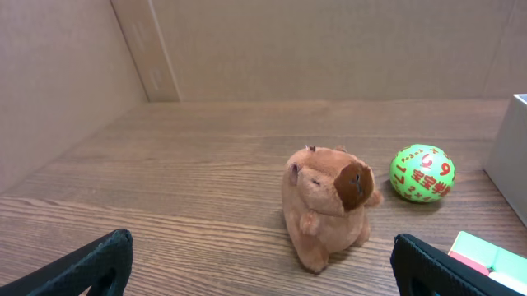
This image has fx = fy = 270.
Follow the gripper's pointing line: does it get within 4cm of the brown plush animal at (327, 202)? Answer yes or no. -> no
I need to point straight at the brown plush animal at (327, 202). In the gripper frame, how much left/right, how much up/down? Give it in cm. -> 5.1cm to the right and 6.1cm down
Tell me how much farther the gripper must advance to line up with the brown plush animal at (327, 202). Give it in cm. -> about 10.3cm
